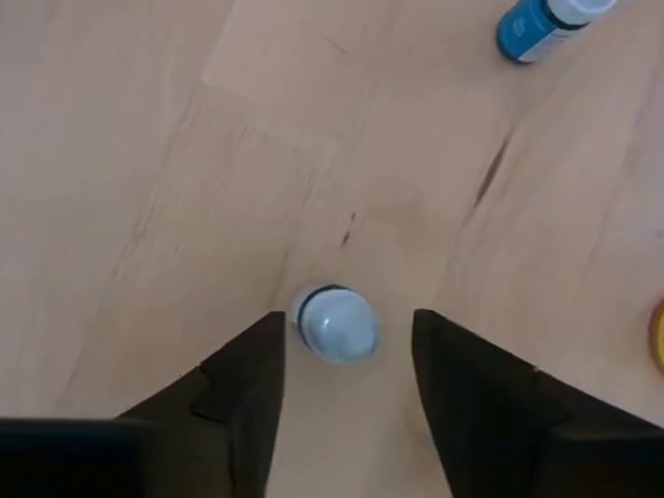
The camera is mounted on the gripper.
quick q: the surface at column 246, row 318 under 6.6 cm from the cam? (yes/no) No.
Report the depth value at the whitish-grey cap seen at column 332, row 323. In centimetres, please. 11.8 cm.
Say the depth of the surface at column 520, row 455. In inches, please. 2.6 in.
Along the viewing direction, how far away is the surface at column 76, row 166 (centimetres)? 12.5 cm.
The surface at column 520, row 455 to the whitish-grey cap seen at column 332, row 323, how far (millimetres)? 60 mm.
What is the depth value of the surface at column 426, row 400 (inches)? 3.8 in.
